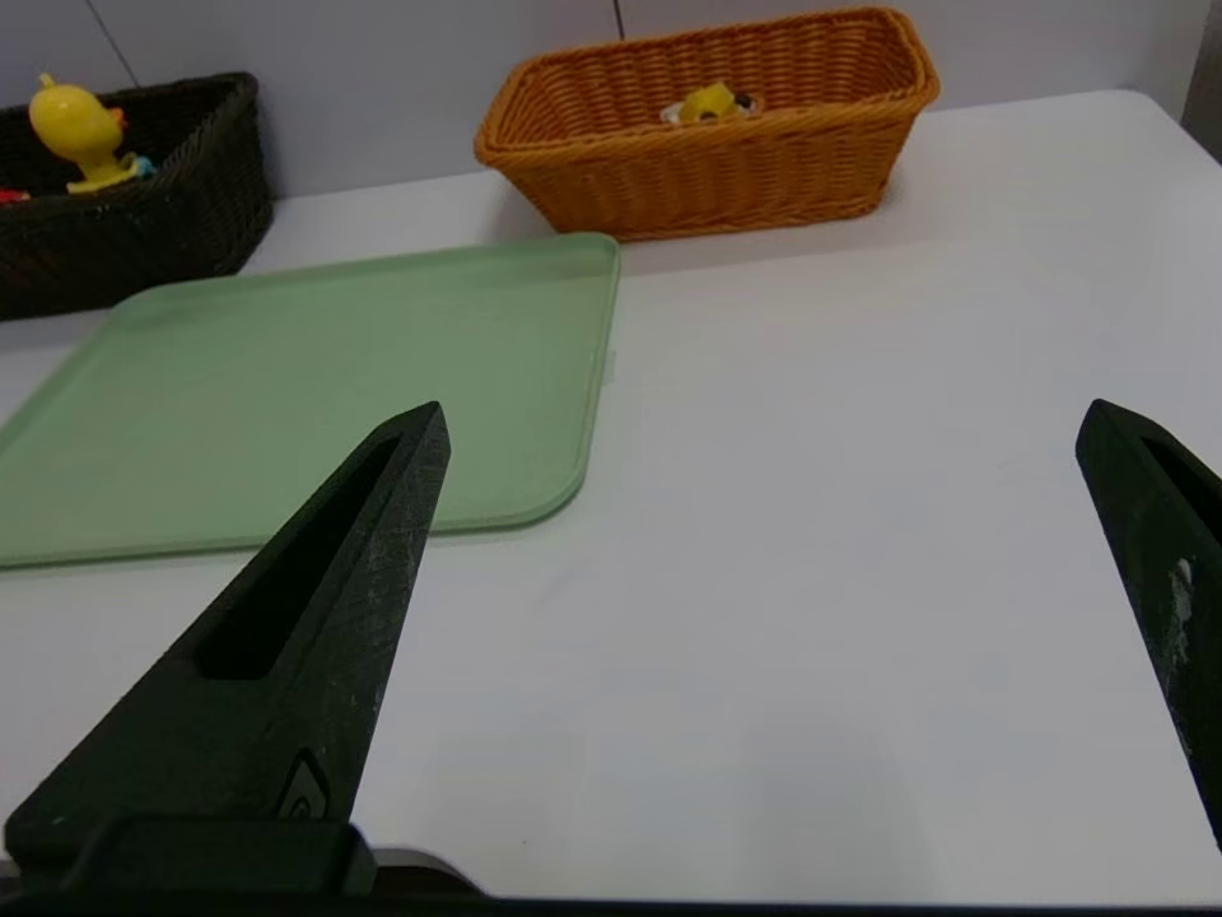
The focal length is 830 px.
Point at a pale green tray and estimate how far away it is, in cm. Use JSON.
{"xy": [251, 383], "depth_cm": 50.8}
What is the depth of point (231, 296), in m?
0.59
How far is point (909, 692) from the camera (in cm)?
29.9
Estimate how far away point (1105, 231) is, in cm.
49.7
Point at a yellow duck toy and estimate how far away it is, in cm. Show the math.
Position in the image: (78, 127)
Edges: (46, 146), (122, 111)
Apparent size = √((122 − 46)² + (146 − 111)²) = 84 px
Actual size ≈ 5.9 cm
Depth = focal length × actual size / apparent size = 830 × 5.9 / 84 = 58.3 cm
